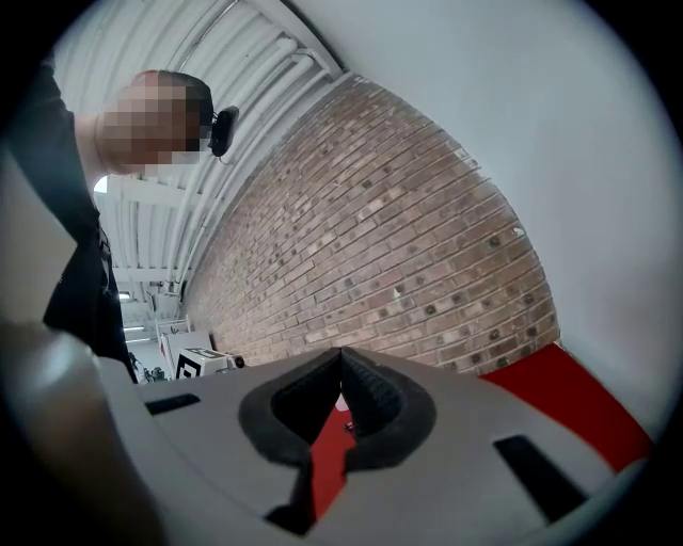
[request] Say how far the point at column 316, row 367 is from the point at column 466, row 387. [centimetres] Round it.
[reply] 8 centimetres
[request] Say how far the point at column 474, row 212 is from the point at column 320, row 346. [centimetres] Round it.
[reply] 87 centimetres
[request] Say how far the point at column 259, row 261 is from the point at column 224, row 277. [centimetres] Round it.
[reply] 64 centimetres
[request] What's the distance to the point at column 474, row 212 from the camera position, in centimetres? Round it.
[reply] The camera is 45 centimetres from the point at column 474, row 212.
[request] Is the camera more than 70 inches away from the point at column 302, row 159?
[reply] No.
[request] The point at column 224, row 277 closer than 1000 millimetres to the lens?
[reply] No.
